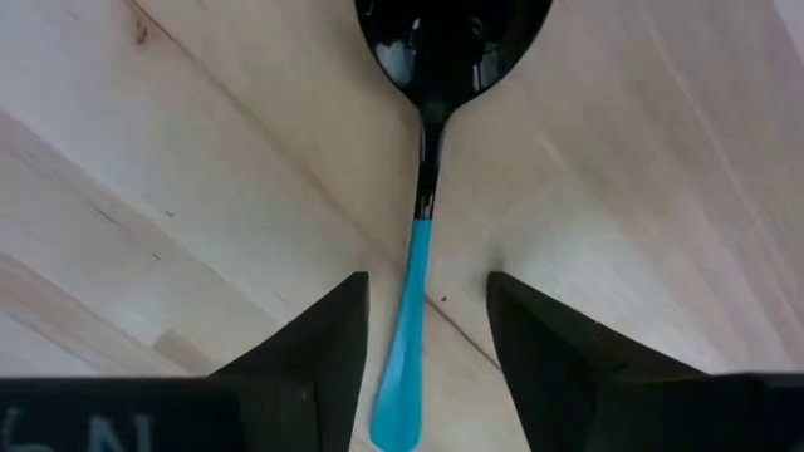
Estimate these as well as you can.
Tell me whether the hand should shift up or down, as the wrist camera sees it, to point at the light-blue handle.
down
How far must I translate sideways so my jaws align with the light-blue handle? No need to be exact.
11 millimeters left
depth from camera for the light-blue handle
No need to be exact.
112 millimeters
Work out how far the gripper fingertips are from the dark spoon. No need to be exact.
65 millimeters
